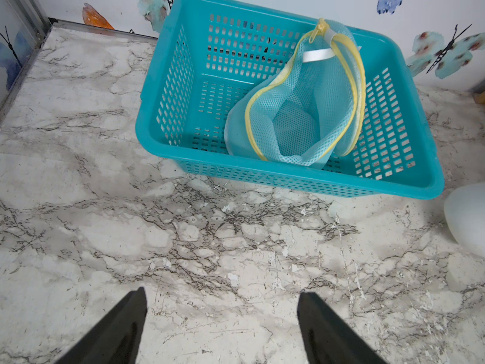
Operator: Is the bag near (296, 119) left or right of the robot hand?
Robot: Looks like right.
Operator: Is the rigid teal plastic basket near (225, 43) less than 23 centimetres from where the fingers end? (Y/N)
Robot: N
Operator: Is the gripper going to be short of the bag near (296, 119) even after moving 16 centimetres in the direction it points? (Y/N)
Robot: Y
